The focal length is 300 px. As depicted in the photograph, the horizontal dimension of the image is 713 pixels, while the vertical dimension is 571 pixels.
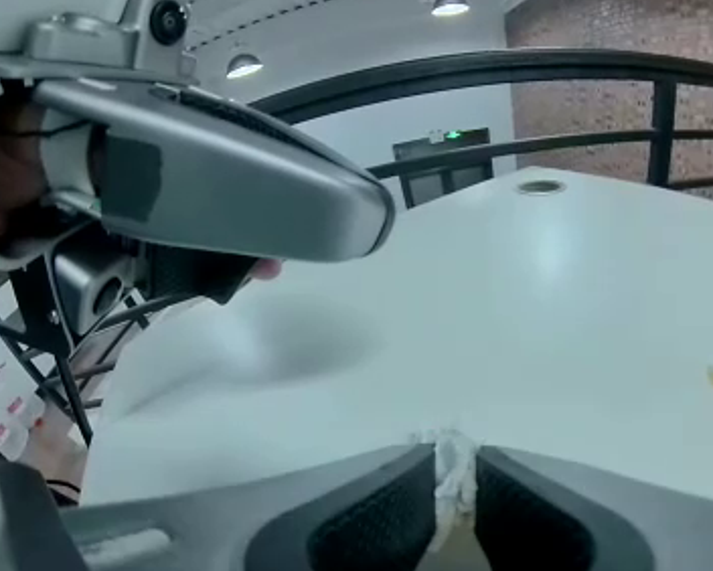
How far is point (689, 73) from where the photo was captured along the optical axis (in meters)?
0.42

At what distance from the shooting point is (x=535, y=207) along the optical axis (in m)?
0.28

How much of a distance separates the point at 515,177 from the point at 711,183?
3.234 ft

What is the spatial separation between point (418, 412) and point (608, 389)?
0.09m

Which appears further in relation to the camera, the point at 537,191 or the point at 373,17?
the point at 373,17

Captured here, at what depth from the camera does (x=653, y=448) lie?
0.07 metres

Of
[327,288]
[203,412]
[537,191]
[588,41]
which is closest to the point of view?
[203,412]

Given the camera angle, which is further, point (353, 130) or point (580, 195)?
point (353, 130)

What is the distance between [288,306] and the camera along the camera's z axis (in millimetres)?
264

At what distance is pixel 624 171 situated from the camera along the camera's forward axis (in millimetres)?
2263

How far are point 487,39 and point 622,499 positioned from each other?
241.69 inches

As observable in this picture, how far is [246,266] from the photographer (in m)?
0.13

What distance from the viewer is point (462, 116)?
15.981 ft

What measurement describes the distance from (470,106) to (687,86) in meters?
3.92

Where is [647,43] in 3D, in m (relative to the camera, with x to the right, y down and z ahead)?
(2.234, -2.180, 1.440)

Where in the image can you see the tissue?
(448,488)

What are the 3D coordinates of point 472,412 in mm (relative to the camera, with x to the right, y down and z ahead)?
(48, 56, 121)

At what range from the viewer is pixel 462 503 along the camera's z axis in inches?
3.66
